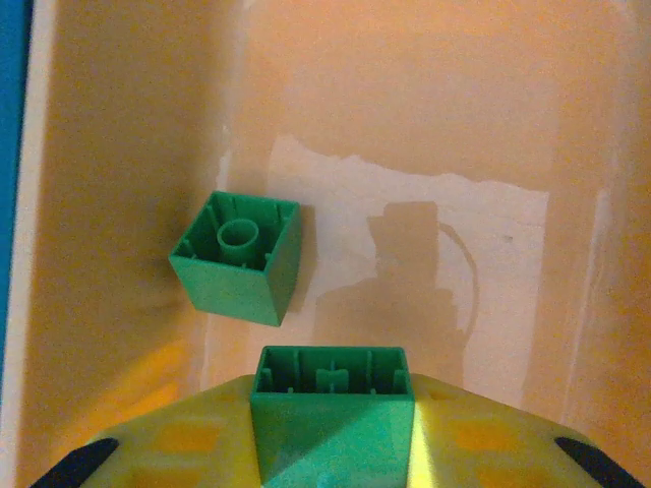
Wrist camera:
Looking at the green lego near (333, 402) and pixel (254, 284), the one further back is pixel (254, 284).
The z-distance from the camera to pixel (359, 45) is 13.3 centimeters.
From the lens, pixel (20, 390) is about 8.9 centimeters away.
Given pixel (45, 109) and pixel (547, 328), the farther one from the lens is pixel (547, 328).
